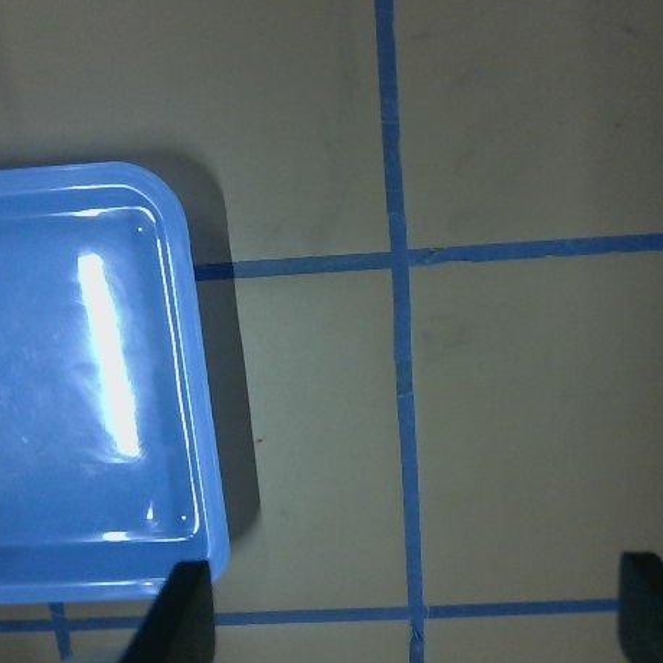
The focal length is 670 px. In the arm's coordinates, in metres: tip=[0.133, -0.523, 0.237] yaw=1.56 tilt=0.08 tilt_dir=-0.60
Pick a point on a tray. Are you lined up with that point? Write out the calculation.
Tray: pixel (43, 346)
Where the gripper would land: (400, 351)
Offset right in the image ≈ -0.220 m
Offset up in the image ≈ 0.007 m
Image right, in the arm's axes = (cos(yaw), sin(yaw)) = (cos(1.56), sin(1.56)) = (0.011, 1.000)
Image up, in the arm's axes = (-sin(yaw), cos(yaw)) = (-1.000, 0.011)
Move = offset right × image right + offset up × image up = -0.220 × (0.011, 1.000) + 0.007 × (-1.000, 0.011) = (-0.009, -0.220) m
Target = tip + move = (0.133, -0.523) + (-0.009, -0.220) = (0.124, -0.743) m
Length of the move = √((-0.009)² + (-0.220)²) = 0.220 m
Lined up (within 0.02 m)? 0.220 ≥ 0.02, so no
